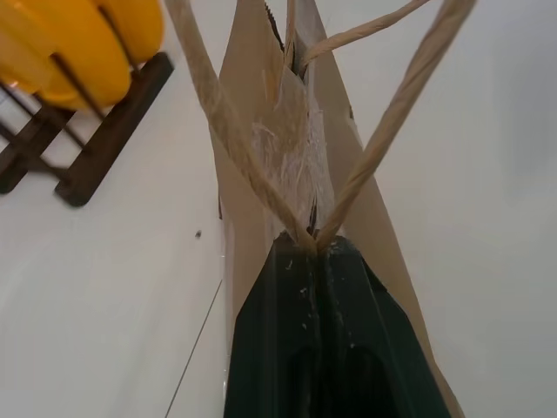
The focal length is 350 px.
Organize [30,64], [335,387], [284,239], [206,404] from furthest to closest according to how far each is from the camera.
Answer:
[30,64] > [206,404] > [284,239] > [335,387]

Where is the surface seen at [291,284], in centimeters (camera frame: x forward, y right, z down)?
(6.7, 0.2, 1.4)

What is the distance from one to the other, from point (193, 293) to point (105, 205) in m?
0.130

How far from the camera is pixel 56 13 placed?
0.800 ft

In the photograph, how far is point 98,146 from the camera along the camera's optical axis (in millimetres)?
321

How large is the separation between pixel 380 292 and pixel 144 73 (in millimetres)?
384

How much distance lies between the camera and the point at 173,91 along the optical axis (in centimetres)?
37.7

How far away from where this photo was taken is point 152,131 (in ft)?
1.138

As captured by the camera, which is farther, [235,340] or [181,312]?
[181,312]

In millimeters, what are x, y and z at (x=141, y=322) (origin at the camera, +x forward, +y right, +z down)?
(237, -96, 78)

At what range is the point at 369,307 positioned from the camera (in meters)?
0.063

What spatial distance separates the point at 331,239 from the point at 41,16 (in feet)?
0.937

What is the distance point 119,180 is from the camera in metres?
0.317

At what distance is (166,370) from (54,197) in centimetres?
21.0

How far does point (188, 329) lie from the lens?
228 mm

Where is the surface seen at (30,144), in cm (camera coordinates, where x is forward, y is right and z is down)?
(34.7, -25.6, -6.9)

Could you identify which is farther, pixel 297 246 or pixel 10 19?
pixel 10 19

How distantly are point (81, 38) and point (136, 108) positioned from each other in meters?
0.093

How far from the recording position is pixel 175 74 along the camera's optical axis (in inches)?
15.49

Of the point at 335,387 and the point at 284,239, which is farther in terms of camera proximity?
the point at 284,239

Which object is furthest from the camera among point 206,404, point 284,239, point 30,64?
point 30,64

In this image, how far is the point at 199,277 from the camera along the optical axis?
0.247m
